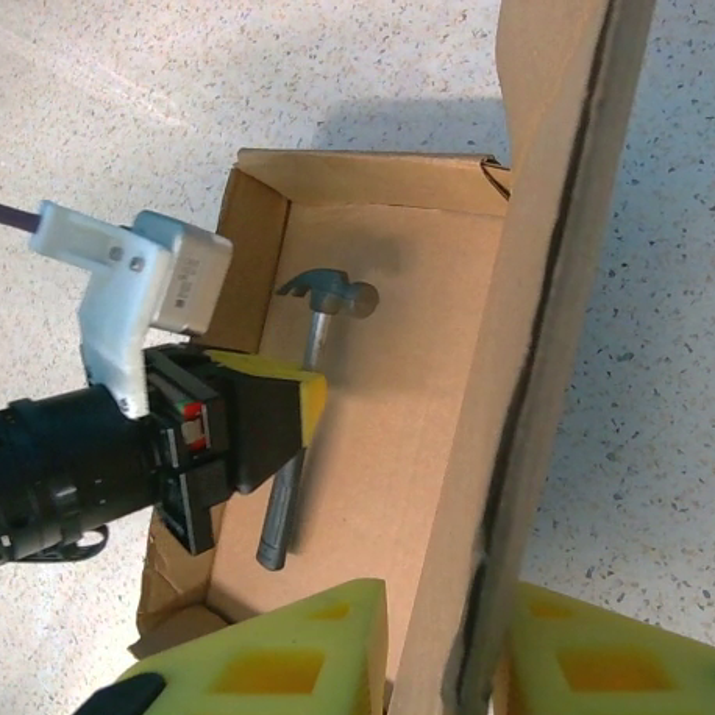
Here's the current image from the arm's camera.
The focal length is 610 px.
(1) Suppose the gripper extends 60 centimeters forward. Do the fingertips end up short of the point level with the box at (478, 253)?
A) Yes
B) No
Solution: B) No
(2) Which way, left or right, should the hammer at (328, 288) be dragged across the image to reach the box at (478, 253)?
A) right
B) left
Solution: A) right
